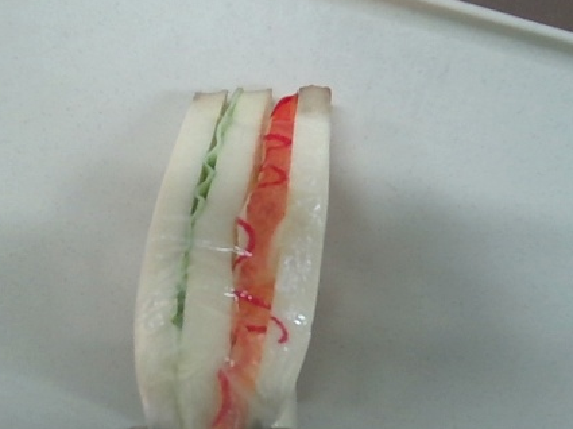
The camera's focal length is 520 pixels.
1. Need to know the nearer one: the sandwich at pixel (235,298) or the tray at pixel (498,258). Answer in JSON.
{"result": "sandwich"}
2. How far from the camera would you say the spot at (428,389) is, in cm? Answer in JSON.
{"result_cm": 22.6}
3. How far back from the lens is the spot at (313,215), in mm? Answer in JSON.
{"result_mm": 140}
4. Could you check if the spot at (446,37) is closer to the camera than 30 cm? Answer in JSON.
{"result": true}
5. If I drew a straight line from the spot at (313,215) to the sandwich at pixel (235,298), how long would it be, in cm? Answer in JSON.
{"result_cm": 3.2}
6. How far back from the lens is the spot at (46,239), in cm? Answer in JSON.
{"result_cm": 21.0}
